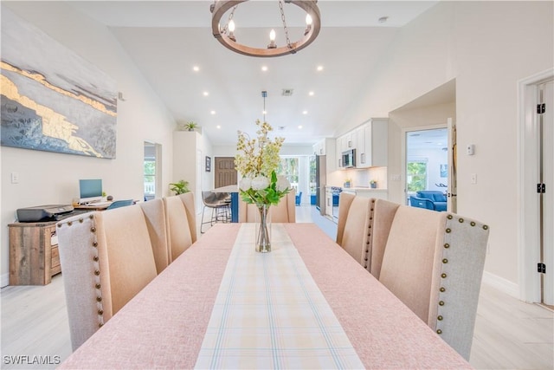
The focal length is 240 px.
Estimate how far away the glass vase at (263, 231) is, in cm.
138.9
